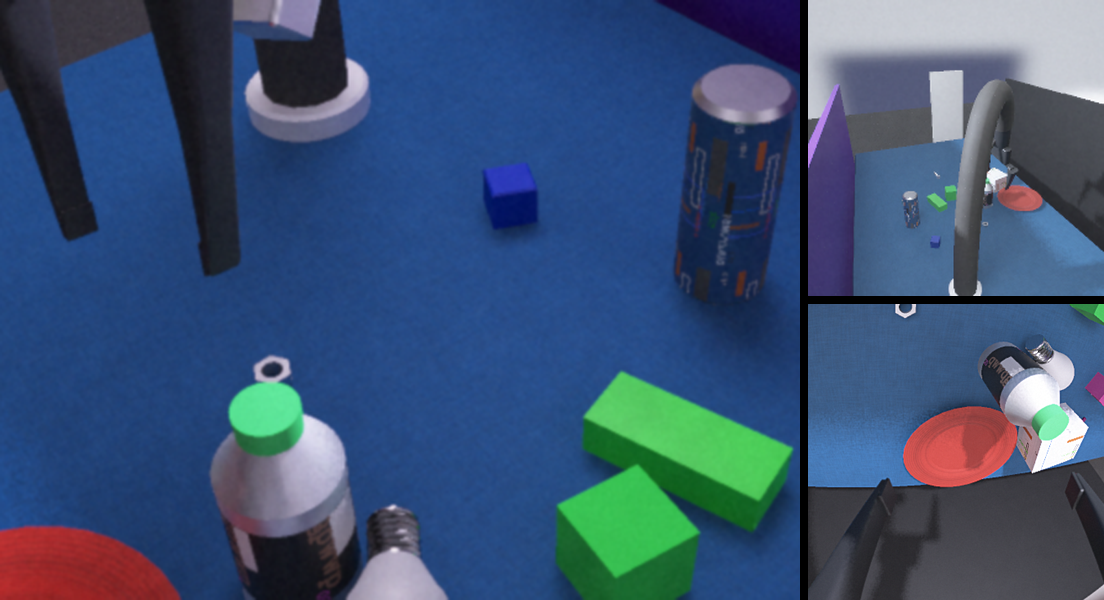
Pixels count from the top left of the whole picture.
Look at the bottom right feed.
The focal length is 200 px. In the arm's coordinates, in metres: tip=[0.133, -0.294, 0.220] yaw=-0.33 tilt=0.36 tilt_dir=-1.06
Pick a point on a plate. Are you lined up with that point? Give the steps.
Plate: at (960, 446)
Going straight down, the gripper lands at: (938, 363)
Gap right in the image ≈ 0.013 m
Gap up in the image ≈ -0.143 m
Image right, in the arm's axes = (cos(yaw), sin(yaw)) = (cos(-0.33), sin(-0.33)) = (0.946, -0.324)
Image up, in the arm's axes = (-sin(yaw), cos(yaw)) = (0.324, 0.946)
Move = gap right · image right + gap up · image up = 0.013 · (0.946, -0.324) + (-0.143) · (0.324, 0.946) = (-0.034, -0.139) m
New position = tip + move = (0.133, -0.294) + (-0.034, -0.139) = (0.099, -0.433) m
Distance to move = √((-0.034)² + (-0.139)²) = 0.143 m
Lined up (within 0.02 m)? 0.143 ≥ 0.02, so no
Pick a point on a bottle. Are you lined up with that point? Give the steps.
Bottle: at (1023, 390)
Going straight down, the gripper lands at: (938, 363)
Gap right in the image ≈ 0.059 m
Gap up in the image ≈ 0.006 m (measured parallel to the ground, though from here the point appears below the landing spot)
Image right, in the arm's axes = (cos(yaw), sin(yaw)) = (cos(-0.33), sin(-0.33)) = (0.946, -0.324)
Image up, in the arm's axes = (-sin(yaw), cos(yaw)) = (0.324, 0.946)
Move = gap right · image right + gap up · image up = 0.059 · (0.946, -0.324) + 0.006 · (0.324, 0.946) = (0.058, -0.013) m
New position = tip + move = (0.133, -0.294) + (0.058, -0.013) = (0.191, -0.307) m
Distance to move = √(0.058² + (-0.013)²) = 0.059 m
Lined up (within 0.02 m)? 0.059 ≥ 0.02, so no
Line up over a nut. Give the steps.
Nut: at (905, 312)
Going straight down, the gripper lands at: (938, 363)
Gap right in the image ≈ -0.026 m
Gap up in the image ≈ 0.065 m
Image right, in the arm's axes = (cos(yaw), sin(yaw)) = (cos(-0.33), sin(-0.33)) = (0.946, -0.324)
Image up, in the arm's axes = (-sin(yaw), cos(yaw)) = (0.324, 0.946)
Move = gap right · image right + gap up · image up = -0.026 · (0.946, -0.324) + 0.065 · (0.324, 0.946) = (-0.004, 0.070) m
New position = tip + move = (0.133, -0.294) + (-0.004, 0.070) = (0.129, -0.224) m
Distance to move = √((-0.004)² + 0.070²) = 0.070 m
Already lined up (within 0.02 m)? 0.070 ≥ 0.02, so no
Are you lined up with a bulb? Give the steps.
Bulb: at (1051, 361)
Going straight down, the gripper lands at: (938, 363)
Gap right in the image ≈ 0.123 m
Gap up in the image ≈ 0.003 m
Image right, in the arm's axes = (cos(yaw), sin(yaw)) = (cos(-0.33), sin(-0.33)) = (0.946, -0.324)
Image up, in the arm's axes = (-sin(yaw), cos(yaw)) = (0.324, 0.946)
Move = gap right · image right + gap up · image up = 0.123 · (0.946, -0.324) + 0.003 · (0.324, 0.946) = (0.117, -0.037) m
New position = tip + move = (0.133, -0.294) + (0.117, -0.037) = (0.250, -0.331) m
Distance to move = √(0.117² + (-0.037)²) = 0.123 m
Lined up (within 0.02 m)? 0.123 ≥ 0.02, so no
